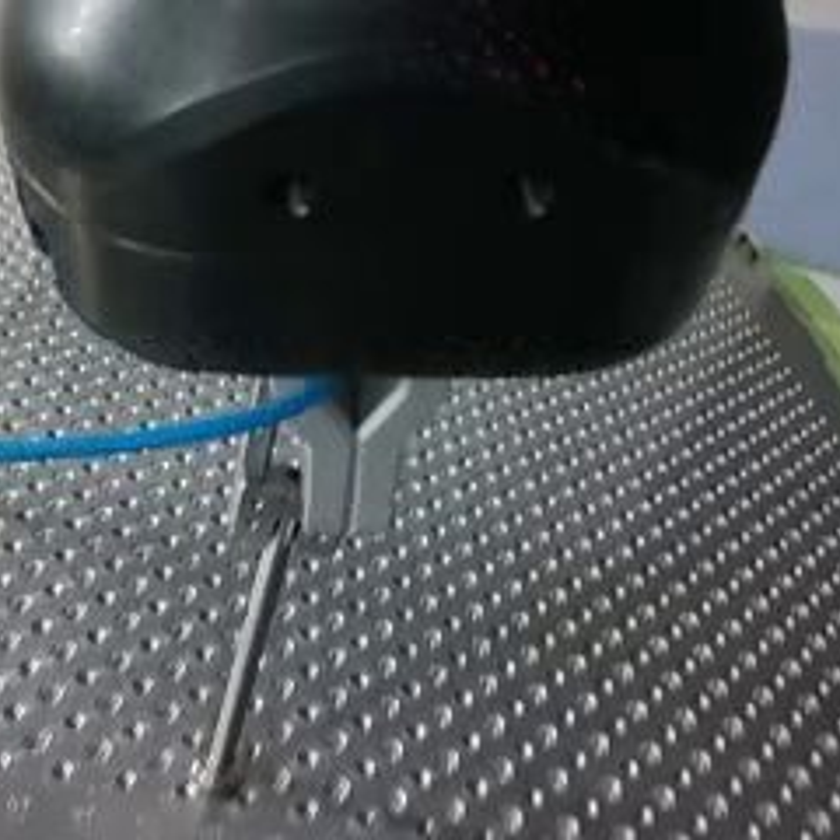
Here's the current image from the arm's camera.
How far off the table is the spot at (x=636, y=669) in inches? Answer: 0.0 inches.
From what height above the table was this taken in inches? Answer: 11.3 inches.
